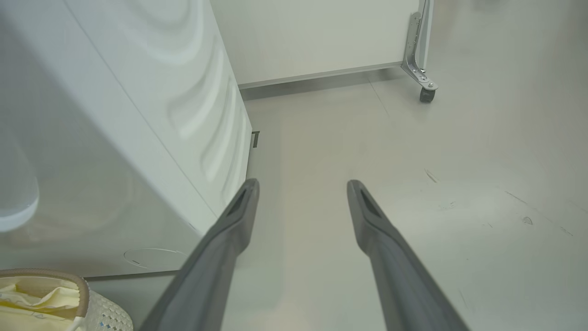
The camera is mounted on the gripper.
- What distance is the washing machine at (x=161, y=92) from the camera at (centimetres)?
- 28.2 cm.
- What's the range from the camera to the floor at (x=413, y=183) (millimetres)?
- 537 mm.
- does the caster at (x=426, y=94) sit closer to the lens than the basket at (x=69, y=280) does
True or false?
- False.
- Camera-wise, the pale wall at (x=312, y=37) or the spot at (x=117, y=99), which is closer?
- The spot at (x=117, y=99).
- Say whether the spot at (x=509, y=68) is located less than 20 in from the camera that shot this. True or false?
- False.
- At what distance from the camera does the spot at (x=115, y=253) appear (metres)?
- 0.368 m.
